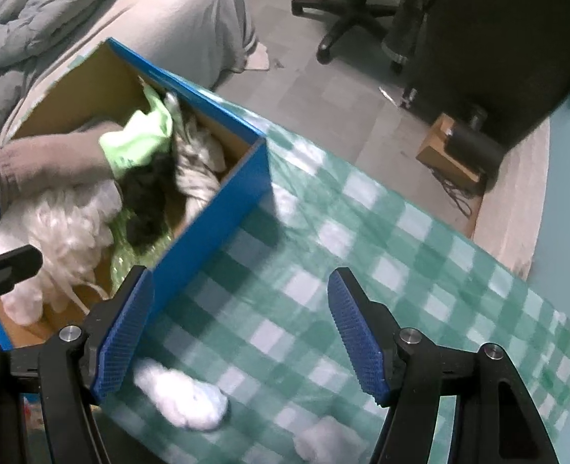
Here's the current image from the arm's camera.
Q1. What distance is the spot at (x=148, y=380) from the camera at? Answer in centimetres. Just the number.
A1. 24.9

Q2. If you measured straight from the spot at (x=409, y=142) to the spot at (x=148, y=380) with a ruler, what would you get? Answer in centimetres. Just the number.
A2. 116.1

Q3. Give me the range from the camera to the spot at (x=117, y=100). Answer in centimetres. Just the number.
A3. 32.2

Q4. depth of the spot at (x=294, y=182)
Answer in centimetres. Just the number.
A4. 32.9

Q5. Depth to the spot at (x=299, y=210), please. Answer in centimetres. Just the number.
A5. 32.3

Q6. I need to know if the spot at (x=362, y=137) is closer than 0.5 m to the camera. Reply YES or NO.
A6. NO.

